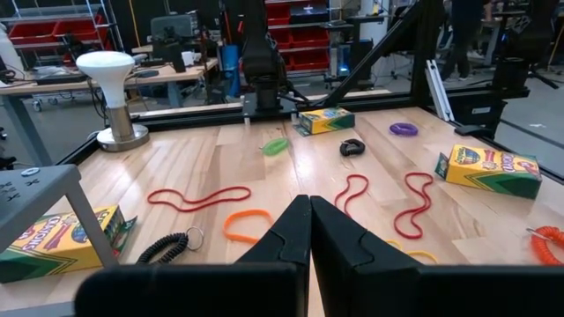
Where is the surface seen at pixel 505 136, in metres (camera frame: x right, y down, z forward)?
(1.872, -0.205, 2.391)

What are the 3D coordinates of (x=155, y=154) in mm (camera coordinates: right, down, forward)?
(-244, -12, 539)

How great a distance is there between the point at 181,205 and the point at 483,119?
724 millimetres

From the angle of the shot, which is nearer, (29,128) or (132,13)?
(29,128)

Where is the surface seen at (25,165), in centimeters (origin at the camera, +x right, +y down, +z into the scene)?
(-218.0, 4.1, 237.6)

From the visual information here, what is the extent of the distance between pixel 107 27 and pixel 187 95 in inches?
80.53

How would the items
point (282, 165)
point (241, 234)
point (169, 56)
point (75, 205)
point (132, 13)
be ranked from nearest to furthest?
point (75, 205), point (241, 234), point (282, 165), point (169, 56), point (132, 13)

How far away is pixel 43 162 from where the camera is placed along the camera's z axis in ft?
7.529

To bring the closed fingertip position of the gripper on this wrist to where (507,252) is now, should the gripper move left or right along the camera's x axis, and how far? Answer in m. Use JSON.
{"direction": "right", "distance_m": 0.204}

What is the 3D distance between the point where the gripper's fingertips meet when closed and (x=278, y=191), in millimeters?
288

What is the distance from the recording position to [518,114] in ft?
9.274

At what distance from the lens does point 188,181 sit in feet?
1.433

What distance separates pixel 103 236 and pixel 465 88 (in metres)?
0.816

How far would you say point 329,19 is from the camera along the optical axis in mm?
3767

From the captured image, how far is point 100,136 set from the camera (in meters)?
0.575

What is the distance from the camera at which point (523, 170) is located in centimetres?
34.6

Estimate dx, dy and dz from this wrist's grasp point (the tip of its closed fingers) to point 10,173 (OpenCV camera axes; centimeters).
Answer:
(-19.1, -1.1, 7.7)

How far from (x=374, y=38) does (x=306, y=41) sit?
34.43 inches

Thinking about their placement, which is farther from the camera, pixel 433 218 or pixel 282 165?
pixel 282 165

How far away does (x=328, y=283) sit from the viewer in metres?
0.078

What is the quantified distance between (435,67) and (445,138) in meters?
0.211

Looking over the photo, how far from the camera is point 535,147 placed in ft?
7.183

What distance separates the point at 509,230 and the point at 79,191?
398 millimetres

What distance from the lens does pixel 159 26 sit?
92.88 inches

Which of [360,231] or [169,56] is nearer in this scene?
[360,231]

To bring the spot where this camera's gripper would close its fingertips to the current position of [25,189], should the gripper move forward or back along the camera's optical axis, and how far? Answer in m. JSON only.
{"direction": "forward", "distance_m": 0.058}

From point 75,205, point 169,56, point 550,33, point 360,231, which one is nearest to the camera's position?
point 360,231
